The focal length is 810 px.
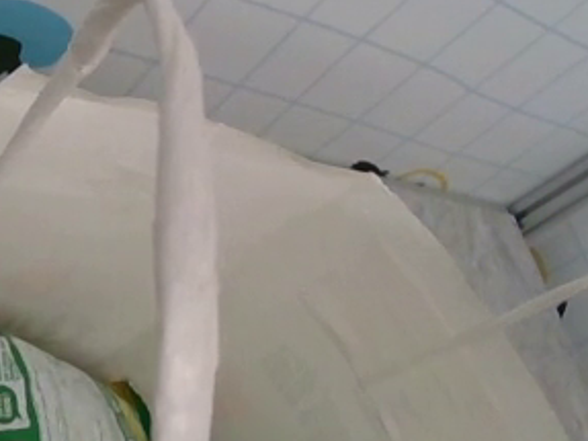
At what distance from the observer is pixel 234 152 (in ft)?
0.716

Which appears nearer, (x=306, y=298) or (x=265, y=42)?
(x=306, y=298)

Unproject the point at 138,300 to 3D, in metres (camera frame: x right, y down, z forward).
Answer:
(-0.054, 0.028, 0.273)

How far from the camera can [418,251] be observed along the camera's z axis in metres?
0.249

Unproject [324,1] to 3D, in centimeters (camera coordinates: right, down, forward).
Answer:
(2.0, -15.6, 58.7)

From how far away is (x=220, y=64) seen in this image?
61.2 centimetres

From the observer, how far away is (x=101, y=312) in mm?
272

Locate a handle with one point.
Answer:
(183, 353)

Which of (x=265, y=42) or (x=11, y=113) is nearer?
(x=11, y=113)

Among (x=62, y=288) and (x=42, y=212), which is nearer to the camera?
(x=42, y=212)

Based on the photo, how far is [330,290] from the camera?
0.264 metres

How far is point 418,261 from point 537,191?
728mm

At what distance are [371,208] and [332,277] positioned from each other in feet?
0.095

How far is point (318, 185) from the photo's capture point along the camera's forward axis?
0.780 ft

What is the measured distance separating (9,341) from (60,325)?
0.047 metres

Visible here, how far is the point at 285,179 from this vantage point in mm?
233

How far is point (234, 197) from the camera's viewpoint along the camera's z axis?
0.777 ft

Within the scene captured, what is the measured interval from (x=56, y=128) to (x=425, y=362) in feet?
0.440
